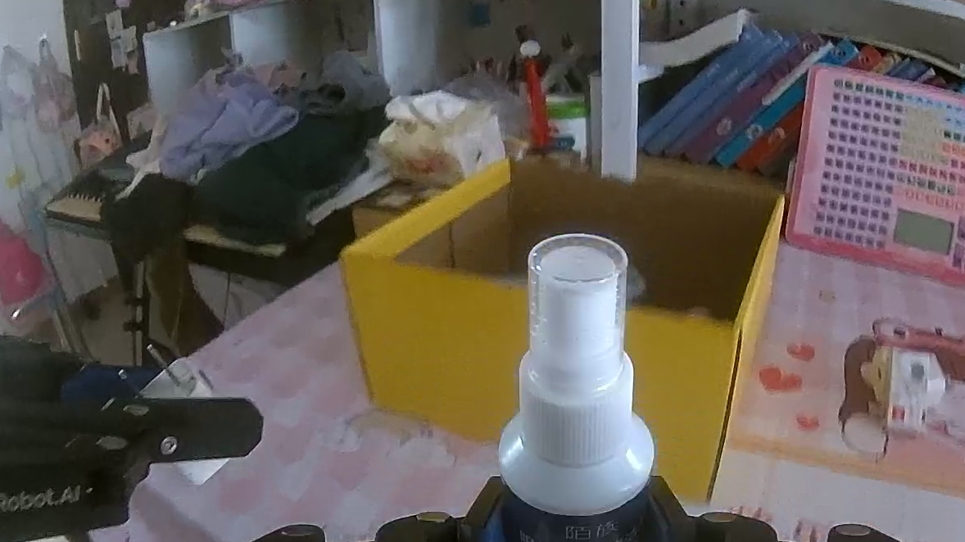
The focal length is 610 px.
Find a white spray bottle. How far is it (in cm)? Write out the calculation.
Pixel: (576, 449)
Endpoints: (505, 428), (654, 452)
Size in the image = sqrt((654 - 505)^2 + (452 - 428)^2) = 151 px
Physical size ≈ 2.8 cm
Depth = focal length * physical size / size in the image = 610 * 2.8 / 151 = 11.3 cm
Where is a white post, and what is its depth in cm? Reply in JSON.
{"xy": [613, 5], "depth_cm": 62.0}
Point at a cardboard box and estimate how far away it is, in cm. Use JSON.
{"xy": [439, 282], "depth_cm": 33.1}
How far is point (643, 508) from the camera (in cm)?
11.5
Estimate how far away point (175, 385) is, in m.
0.157
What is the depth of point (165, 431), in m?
0.131
